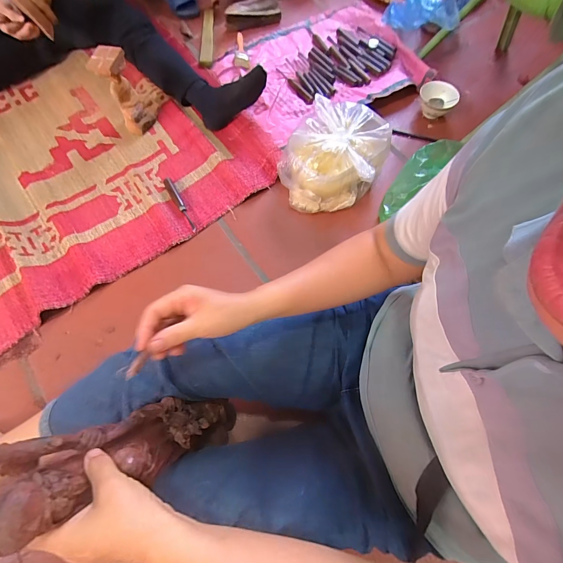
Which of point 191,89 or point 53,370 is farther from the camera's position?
point 191,89

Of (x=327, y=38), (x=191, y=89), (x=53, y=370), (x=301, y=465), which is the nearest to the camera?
(x=301, y=465)

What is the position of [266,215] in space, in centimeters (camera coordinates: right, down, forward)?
(-3.8, -16.5, 79.0)

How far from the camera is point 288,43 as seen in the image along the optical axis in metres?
1.024

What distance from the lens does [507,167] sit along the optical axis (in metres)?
0.225

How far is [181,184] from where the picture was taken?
2.727ft

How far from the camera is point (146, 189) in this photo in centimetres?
81.3

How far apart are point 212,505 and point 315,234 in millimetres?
581

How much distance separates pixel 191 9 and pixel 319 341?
126.3 centimetres

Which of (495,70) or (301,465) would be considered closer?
(301,465)

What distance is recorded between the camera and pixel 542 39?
89.3cm

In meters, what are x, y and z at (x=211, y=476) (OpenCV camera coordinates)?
(-0.093, 0.258, 0.417)

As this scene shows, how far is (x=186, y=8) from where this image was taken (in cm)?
109.1

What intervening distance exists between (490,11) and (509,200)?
50.82 inches

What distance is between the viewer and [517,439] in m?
0.206

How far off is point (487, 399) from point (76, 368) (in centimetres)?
72.3

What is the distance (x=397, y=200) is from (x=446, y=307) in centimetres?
49.1

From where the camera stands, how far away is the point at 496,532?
202 mm

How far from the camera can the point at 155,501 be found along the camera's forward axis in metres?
0.273

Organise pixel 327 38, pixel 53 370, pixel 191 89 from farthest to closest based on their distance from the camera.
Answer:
pixel 327 38, pixel 191 89, pixel 53 370

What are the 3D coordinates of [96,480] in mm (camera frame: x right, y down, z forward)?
(-163, 175, 277)

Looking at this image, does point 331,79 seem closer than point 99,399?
No

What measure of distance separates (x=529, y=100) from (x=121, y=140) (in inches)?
37.71
